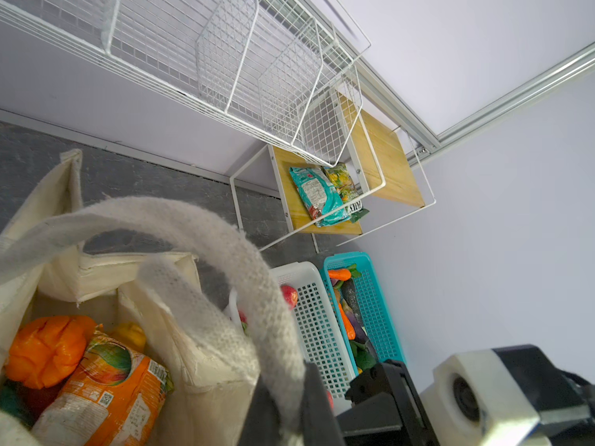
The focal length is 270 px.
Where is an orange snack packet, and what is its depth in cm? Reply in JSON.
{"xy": [93, 427], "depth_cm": 27.8}
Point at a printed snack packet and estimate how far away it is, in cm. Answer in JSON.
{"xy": [319, 193], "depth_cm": 58.0}
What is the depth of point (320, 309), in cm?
63.3
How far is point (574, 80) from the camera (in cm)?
57.9
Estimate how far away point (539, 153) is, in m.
0.615
